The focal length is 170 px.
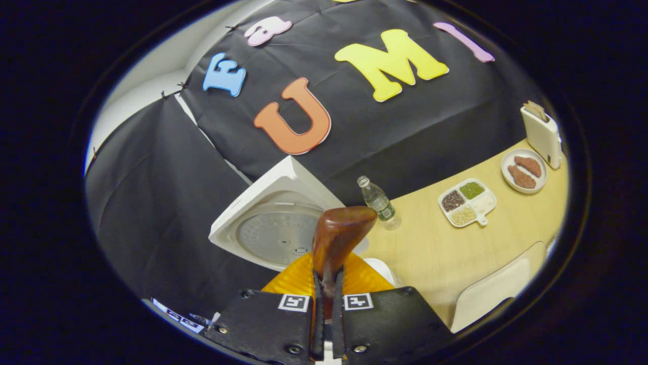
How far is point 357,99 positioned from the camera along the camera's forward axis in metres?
0.513

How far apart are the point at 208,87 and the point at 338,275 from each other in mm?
949

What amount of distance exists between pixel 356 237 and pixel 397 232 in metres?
0.477

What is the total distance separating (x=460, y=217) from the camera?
1.093ft

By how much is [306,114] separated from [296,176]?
1.769 feet

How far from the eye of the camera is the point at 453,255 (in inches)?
10.86

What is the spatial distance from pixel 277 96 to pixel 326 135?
28.7 cm

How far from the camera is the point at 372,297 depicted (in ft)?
0.201

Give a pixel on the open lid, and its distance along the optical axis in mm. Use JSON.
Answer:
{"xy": [274, 230], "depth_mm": 208}

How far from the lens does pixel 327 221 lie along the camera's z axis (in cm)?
8.0

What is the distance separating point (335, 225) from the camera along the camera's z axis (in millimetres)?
77

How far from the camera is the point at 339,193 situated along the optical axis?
73.4cm

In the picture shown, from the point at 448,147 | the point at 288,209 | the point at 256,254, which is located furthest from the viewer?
the point at 448,147

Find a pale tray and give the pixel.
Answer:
[494, 296]

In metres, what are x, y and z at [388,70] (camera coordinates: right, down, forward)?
(0.225, -0.473, 0.412)

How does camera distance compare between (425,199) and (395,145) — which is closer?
(425,199)

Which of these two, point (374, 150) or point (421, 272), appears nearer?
point (421, 272)

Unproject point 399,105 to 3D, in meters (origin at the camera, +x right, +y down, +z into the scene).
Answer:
(0.264, -0.329, 0.478)

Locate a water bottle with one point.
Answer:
(379, 203)

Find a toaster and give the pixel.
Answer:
(541, 134)

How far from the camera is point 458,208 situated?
1.176ft
